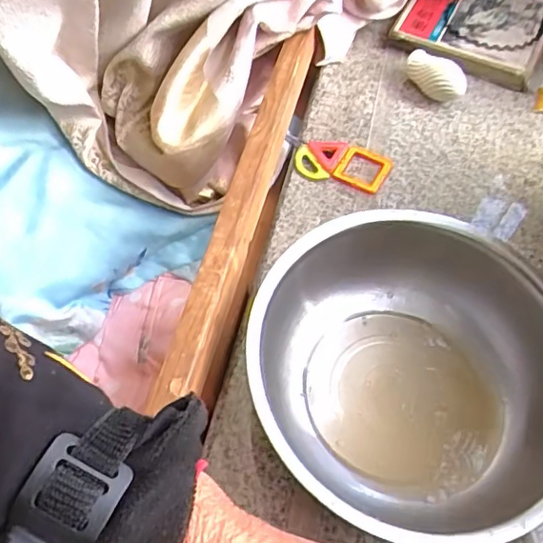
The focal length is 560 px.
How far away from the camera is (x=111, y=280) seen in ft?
2.263

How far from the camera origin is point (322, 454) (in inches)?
18.49

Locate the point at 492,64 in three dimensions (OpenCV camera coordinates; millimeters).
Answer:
(284, -267, 725)

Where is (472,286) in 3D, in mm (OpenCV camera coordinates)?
(184, 14, 516)

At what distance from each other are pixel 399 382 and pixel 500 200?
0.261 metres

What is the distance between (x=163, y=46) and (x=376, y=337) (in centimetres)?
39.3

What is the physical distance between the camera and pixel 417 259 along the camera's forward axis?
1.702 ft

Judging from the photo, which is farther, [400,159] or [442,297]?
[400,159]

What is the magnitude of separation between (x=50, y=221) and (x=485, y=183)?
20.08 inches

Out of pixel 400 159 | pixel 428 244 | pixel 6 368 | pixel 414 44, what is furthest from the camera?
pixel 414 44

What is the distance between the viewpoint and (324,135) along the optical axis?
69.9 cm

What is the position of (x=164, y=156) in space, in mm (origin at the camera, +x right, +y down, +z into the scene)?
(-120, -128, 629)

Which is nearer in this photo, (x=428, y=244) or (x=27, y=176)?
(x=428, y=244)

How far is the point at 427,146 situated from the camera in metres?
0.681

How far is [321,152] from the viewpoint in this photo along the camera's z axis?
0.668m

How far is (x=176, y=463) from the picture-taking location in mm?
232

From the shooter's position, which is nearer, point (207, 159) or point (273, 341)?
point (273, 341)

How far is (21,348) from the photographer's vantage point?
24.3 cm

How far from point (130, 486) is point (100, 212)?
1.608ft

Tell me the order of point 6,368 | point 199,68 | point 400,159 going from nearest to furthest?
point 6,368 → point 199,68 → point 400,159

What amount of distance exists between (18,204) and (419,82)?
1.686 feet

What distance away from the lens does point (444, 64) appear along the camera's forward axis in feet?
2.286

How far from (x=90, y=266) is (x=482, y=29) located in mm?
601
